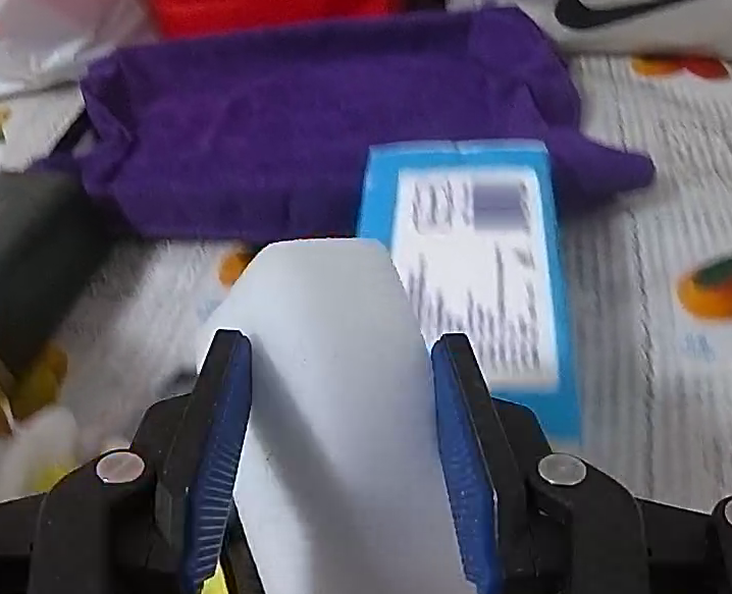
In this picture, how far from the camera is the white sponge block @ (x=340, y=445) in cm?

11.6 centimeters

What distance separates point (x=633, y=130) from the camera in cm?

38.2 centimeters

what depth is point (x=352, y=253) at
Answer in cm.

13.6 centimeters

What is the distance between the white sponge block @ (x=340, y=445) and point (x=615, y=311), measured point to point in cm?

21.6 centimeters

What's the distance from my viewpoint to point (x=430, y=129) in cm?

40.3 centimeters

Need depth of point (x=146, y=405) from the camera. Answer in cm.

29.5 centimeters

